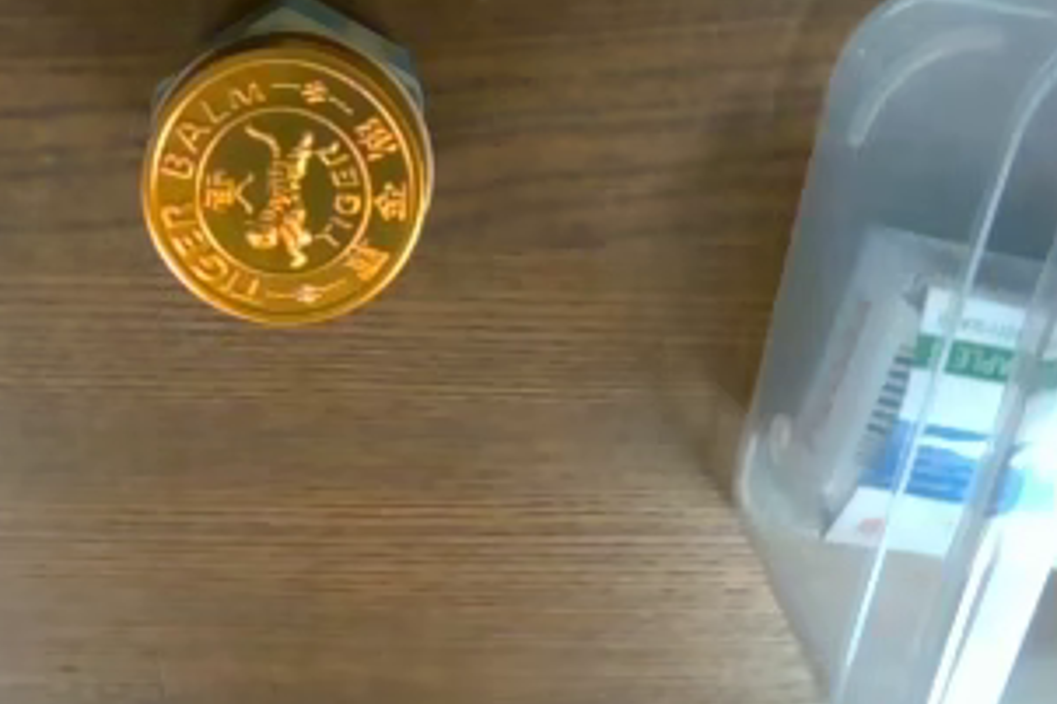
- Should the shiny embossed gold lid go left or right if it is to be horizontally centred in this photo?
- Right.
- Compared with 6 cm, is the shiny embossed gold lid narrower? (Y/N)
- Y.
